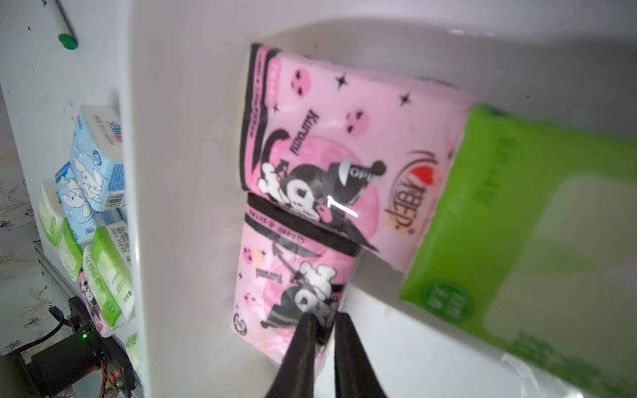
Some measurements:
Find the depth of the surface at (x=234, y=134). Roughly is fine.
9 centimeters
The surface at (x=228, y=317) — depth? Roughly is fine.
12 centimeters
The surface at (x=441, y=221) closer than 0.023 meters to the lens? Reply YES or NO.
NO
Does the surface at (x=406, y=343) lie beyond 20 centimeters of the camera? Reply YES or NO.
NO
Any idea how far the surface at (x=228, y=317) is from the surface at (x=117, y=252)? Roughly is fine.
16 centimeters
